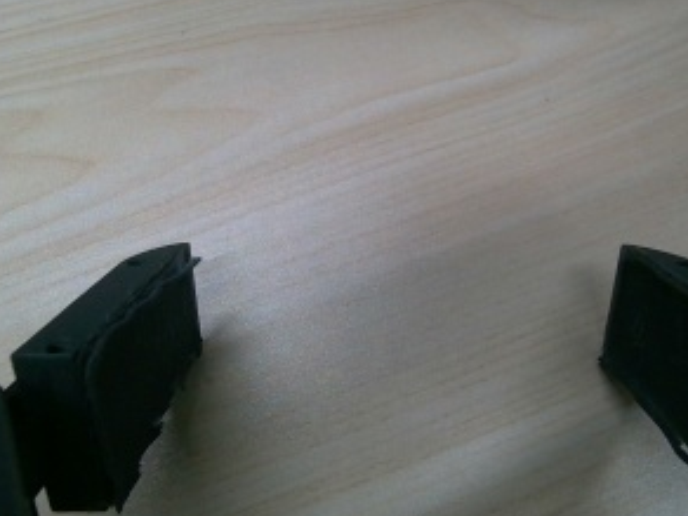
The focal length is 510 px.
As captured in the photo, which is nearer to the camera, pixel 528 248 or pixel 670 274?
pixel 670 274

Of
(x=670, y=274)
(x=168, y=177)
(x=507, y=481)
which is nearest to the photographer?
(x=670, y=274)

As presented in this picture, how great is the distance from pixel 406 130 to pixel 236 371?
0.247ft

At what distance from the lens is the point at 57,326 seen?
69 mm

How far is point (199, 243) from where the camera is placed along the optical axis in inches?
4.92

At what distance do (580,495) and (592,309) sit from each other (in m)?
0.04

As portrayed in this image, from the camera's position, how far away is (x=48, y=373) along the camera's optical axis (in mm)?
63

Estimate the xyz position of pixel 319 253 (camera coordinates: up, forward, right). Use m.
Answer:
(0.001, 0.123, -0.006)

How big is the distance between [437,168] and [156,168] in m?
0.07

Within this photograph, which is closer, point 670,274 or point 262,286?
point 670,274

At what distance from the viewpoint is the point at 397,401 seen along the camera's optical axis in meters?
0.11

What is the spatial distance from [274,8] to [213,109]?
0.144 feet

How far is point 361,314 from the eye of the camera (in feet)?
0.38

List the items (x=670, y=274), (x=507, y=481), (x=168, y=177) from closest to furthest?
(x=670, y=274), (x=507, y=481), (x=168, y=177)

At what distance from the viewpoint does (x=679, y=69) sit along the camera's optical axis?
0.469 feet

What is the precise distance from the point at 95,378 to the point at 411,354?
2.63 inches

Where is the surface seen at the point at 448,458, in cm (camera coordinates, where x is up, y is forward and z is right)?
(-4.1, 10.5, 2.2)

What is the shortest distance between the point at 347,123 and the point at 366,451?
83mm

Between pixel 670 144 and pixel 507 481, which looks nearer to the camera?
pixel 507 481

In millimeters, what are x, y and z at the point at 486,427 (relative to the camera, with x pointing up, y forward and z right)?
(-36, 107, 30)

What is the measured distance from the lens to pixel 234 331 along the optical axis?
0.12m

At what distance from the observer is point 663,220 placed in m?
0.12

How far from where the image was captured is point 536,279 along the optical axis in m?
0.12
